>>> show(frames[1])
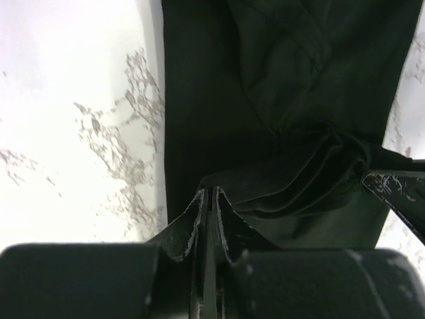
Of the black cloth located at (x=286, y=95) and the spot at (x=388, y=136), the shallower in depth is the black cloth located at (x=286, y=95).
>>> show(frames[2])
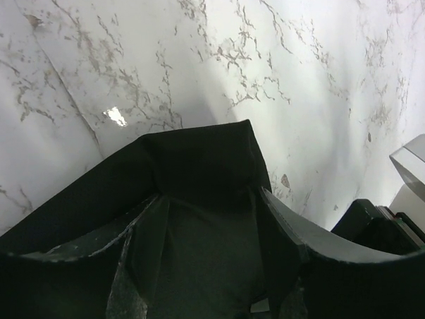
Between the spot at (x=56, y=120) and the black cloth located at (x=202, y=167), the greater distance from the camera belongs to the black cloth located at (x=202, y=167).
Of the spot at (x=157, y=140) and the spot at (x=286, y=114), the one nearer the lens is the spot at (x=157, y=140).
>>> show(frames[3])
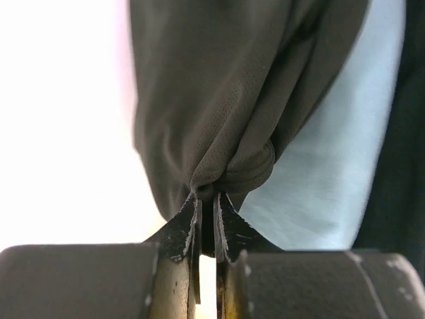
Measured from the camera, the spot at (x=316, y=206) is 15.9cm away.
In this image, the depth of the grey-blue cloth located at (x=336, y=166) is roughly 15.4cm.
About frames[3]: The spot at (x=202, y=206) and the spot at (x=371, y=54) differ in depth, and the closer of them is the spot at (x=202, y=206).
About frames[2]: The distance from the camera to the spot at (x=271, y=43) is 17.2cm.
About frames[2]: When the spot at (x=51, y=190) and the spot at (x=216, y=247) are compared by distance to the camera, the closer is the spot at (x=51, y=190).
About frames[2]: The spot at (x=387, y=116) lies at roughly 29.3cm from the camera.
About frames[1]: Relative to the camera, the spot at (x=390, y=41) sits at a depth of 21.8cm.
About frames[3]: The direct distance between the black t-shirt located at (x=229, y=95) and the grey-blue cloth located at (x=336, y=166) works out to 7.2cm.
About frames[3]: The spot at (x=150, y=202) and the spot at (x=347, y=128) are 29.1cm apart.
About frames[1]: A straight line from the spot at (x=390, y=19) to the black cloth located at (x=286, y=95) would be 10.4cm long.
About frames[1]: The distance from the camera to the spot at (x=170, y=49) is 17.6cm.
